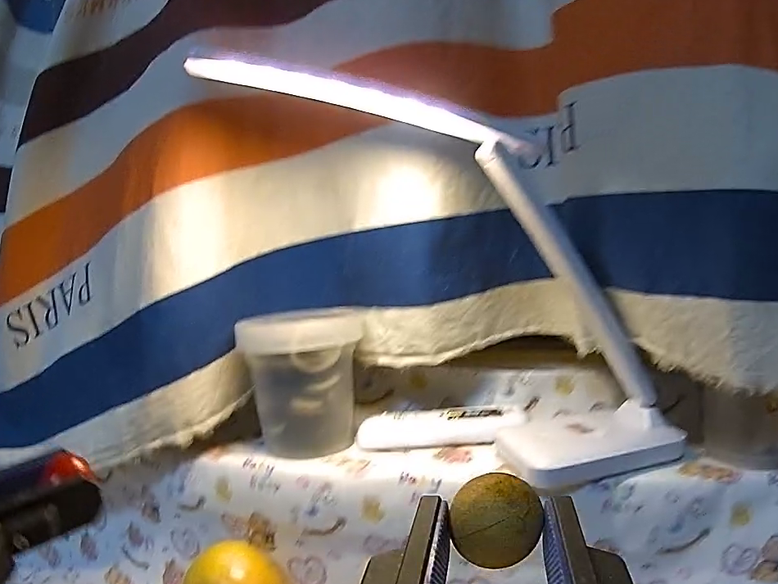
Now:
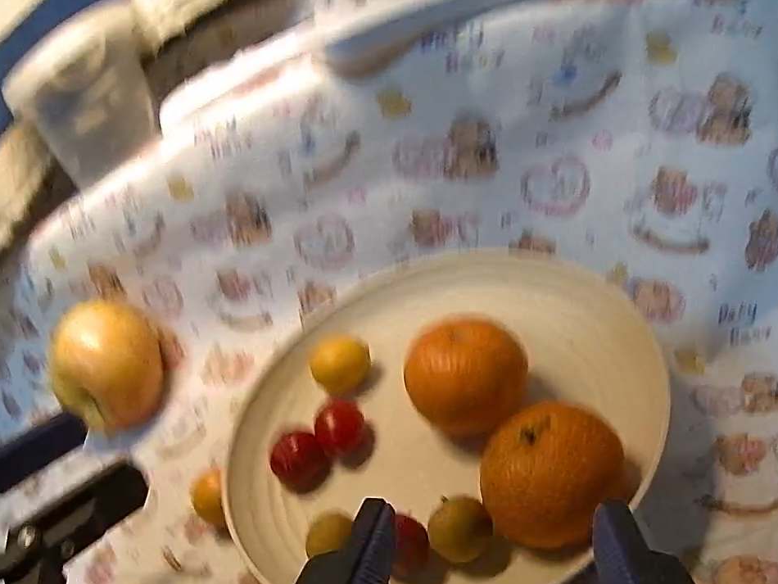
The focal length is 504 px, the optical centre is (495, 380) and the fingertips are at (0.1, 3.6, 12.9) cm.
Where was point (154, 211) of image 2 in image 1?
[341, 513]
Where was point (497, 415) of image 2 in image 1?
out of view
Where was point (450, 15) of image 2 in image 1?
[615, 470]
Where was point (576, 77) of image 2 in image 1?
[682, 529]
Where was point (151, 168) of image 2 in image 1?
[351, 477]
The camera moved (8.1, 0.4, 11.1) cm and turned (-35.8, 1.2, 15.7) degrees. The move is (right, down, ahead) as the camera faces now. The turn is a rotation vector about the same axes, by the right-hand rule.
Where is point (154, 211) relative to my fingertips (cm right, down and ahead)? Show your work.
Same point in image 1: (341, 513)
Lens distortion: too large to triangulate
Estimated depth ≈ 23.6 cm
Right of the camera ≈ -20.3 cm
Down from the camera ≈ -10.0 cm
From the fingertips = (right, down, depth) - fingertips = (-20.3, -10.0, 23.6) - (0.1, 3.6, 12.9) = (-20.4, -13.6, 10.7) cm
Between the fingers? no
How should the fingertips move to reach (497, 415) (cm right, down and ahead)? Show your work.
Same point in image 1: out of view, so can't triangulate
Estimated depth ≈ 19.1 cm
Right of the camera = (x - centre x) * depth / focal length = (497 - 495) * 19.1 / 504 = 0.1 cm
Down from the camera = (y - centre y) * depth / focal length = (415 - 380) * 19.1 / 504 = 1.3 cm
From the fingertips = (right, down, depth) - fingertips = (0.1, 1.3, 19.1) - (0.1, 3.6, 12.9) = (0.0, -2.3, 6.2) cm
Between the fingers? no
